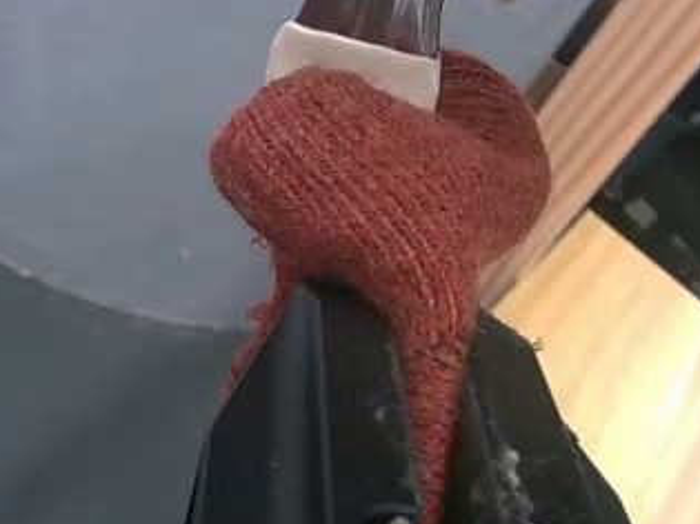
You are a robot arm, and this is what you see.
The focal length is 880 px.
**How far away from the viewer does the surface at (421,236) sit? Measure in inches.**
The surface at (421,236) lies at roughly 3.1 inches from the camera.

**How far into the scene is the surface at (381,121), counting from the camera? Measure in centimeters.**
Relative to the camera, the surface at (381,121) sits at a depth of 8.6 centimeters.

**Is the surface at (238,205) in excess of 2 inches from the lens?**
yes

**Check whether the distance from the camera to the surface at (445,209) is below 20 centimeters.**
yes

